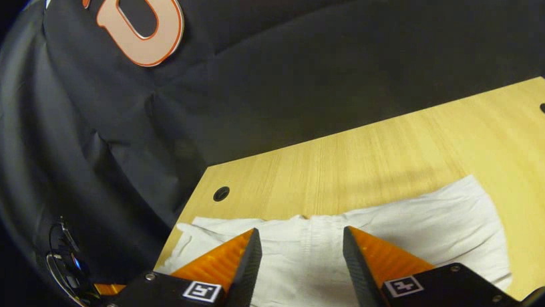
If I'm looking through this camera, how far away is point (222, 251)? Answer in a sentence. The camera sees point (222, 251) at a depth of 11.8 centimetres.
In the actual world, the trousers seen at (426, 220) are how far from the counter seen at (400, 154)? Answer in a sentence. The trousers seen at (426, 220) and the counter seen at (400, 154) are 17.4 centimetres apart.
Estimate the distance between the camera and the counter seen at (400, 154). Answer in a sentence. The distance between the camera and the counter seen at (400, 154) comes out to 35.6 centimetres.
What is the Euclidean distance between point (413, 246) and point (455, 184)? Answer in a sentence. In the real scene, point (413, 246) and point (455, 184) are separated by 14.1 centimetres, point to point.
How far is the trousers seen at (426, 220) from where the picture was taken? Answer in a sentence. The distance between the camera and the trousers seen at (426, 220) comes out to 22.0 centimetres.
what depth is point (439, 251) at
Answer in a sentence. The distance between the lens and point (439, 251) is 17.1 centimetres.
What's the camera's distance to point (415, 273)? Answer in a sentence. Looking through the camera, point (415, 273) is about 6.3 centimetres away.
